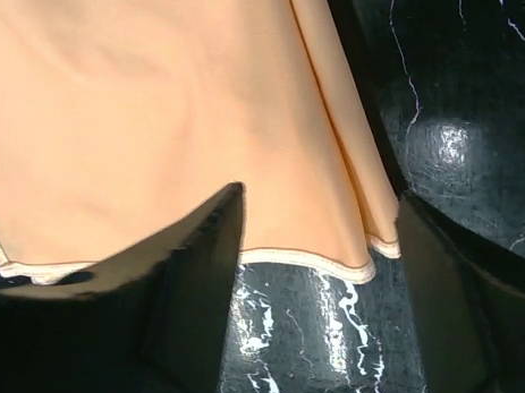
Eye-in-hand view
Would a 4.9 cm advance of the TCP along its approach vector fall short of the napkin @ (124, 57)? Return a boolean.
True
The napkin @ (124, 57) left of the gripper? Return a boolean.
True
